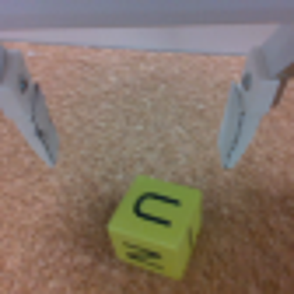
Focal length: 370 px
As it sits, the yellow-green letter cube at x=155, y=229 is 0.03 meters tall.
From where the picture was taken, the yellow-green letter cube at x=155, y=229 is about 0.17 meters away.
